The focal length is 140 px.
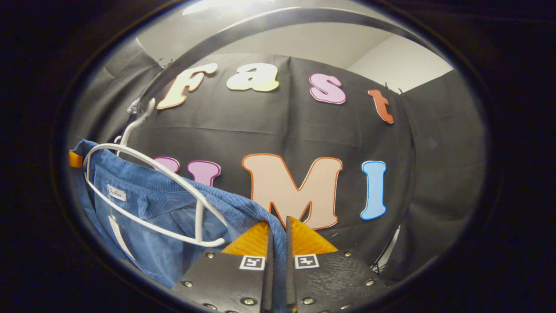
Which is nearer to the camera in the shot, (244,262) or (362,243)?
(244,262)

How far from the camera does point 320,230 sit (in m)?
0.42

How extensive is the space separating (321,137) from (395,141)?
50.1 centimetres

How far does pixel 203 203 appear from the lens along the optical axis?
142mm

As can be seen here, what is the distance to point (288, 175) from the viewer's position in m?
0.43

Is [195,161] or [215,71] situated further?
[215,71]

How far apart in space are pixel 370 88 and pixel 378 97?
0.10 m

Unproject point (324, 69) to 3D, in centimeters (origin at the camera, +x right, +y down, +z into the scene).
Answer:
(27.7, -62.3, 65.0)

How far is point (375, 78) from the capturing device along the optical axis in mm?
942

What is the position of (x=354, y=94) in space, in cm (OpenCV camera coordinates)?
(41.8, -40.5, 60.8)

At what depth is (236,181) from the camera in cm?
40.9

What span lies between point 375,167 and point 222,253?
25.31 inches

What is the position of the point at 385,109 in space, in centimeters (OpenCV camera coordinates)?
(65.7, -35.0, 61.8)

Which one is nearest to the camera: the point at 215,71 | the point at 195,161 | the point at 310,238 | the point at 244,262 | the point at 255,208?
the point at 244,262

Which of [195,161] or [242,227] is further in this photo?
[195,161]

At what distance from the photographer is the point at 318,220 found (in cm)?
42.0

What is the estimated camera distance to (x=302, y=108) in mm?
525

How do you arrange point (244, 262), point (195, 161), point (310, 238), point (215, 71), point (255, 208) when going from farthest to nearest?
point (215, 71) > point (195, 161) > point (255, 208) > point (310, 238) > point (244, 262)

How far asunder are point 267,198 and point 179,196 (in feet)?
0.92

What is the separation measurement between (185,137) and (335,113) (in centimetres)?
61.4

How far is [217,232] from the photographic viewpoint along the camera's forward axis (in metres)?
0.16

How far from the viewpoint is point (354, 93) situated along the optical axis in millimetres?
612

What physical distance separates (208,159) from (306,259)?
43.4cm
